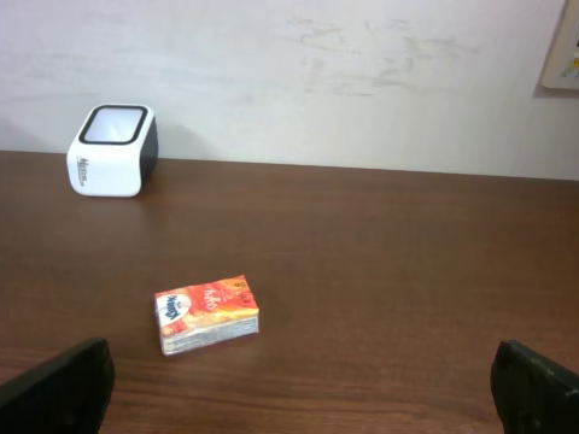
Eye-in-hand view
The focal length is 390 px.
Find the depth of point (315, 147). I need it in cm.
62.5 cm
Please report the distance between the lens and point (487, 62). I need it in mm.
550 mm
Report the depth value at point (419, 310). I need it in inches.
13.8 in
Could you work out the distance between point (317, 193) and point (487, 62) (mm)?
311 mm
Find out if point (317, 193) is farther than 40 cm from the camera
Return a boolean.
True
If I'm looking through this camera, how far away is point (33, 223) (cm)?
45.4 cm
